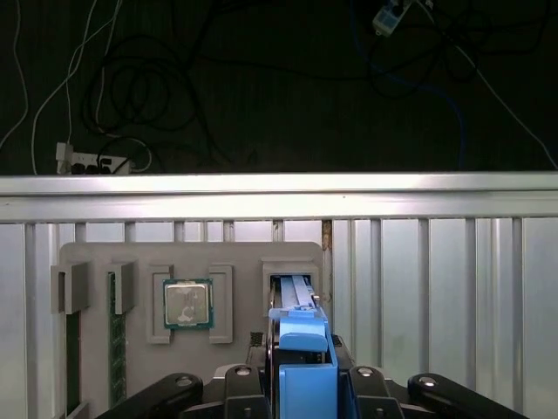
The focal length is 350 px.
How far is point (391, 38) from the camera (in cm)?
112.7
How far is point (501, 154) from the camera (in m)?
1.149
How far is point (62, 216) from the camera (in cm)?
27.7
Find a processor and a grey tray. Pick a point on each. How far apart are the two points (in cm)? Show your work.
Processor: pixel (188, 304), depth: about 26.0 cm
Grey tray: pixel (234, 257), depth: about 27.3 cm
Offset across the image: about 4.7 cm
Depth offset = 27.3 - 26.0 = 1.3 cm
Total distance = sqrt(offset across the image^2 + depth offset^2) = sqrt(4.7^2 + 1.3^2) = 4.9 cm
